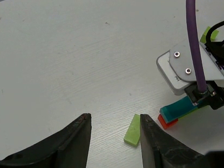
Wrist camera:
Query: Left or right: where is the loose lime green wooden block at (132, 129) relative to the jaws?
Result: Right.
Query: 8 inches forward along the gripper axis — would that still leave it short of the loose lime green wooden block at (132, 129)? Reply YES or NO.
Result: NO.
